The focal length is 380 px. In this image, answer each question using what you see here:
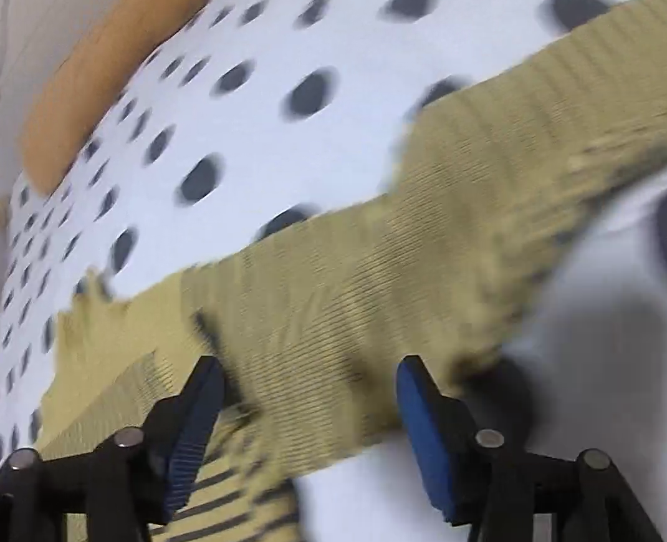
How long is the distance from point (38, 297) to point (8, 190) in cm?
134.1

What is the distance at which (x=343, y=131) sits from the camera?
0.950 feet

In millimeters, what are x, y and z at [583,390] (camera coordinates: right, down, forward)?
(115, 54, 142)

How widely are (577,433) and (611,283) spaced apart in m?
0.071

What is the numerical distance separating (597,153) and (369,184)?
150 millimetres

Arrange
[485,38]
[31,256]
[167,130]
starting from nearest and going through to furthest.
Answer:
[485,38] < [167,130] < [31,256]

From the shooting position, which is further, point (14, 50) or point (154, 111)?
point (14, 50)

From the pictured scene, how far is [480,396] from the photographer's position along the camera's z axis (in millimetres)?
151

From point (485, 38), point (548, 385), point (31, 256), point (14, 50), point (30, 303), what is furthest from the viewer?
point (14, 50)

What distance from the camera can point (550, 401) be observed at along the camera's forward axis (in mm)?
148

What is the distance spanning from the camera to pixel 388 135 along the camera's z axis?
0.862 feet

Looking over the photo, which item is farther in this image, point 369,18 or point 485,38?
point 369,18

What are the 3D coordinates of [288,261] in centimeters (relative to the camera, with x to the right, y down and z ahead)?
(-2.7, -0.6, 22.9)

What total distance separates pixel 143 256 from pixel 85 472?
363mm

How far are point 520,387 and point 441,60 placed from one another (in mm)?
244

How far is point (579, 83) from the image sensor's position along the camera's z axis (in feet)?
0.546

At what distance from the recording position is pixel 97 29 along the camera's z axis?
733 mm

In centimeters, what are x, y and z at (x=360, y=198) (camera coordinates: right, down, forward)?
(1.9, -4.9, 25.5)

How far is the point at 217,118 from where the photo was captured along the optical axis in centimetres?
40.7

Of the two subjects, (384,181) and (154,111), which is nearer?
(384,181)

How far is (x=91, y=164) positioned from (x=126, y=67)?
0.279 metres

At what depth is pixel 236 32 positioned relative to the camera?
0.500 meters

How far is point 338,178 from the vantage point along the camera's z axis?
275mm
